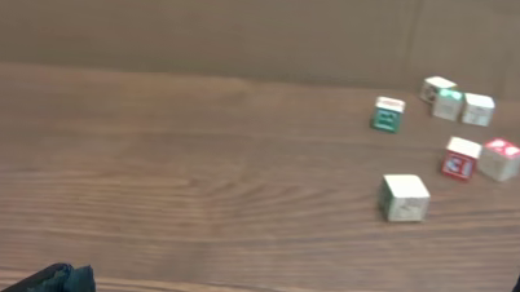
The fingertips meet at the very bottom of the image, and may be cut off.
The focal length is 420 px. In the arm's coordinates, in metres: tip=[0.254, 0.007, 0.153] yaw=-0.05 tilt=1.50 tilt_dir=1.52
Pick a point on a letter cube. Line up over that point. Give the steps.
Letter cube: at (462, 150)
Going straight down, the gripper lands: below the image
Gap right in the image ~ 0.184 m
Gap up in the image ~ 0.293 m
Image right, in the arm's axes = (cos(yaw), sin(yaw)) = (cos(-0.05), sin(-0.05)) = (0.999, -0.050)
Image up, in the arm's axes = (-sin(yaw), cos(yaw)) = (0.050, 0.999)
Move = gap right * image right + gap up * image up = 0.184 * (0.999, -0.050) + 0.293 * (0.050, 0.999) = (0.198, 0.284) m
Goal = tip + move = (0.254, 0.007) + (0.198, 0.284) = (0.452, 0.291) m
Length of the move = sqrt(0.198**2 + 0.284**2) = 0.346 m
Lined up to begin with (within 0.02 m)? 0.346 >= 0.02, so no
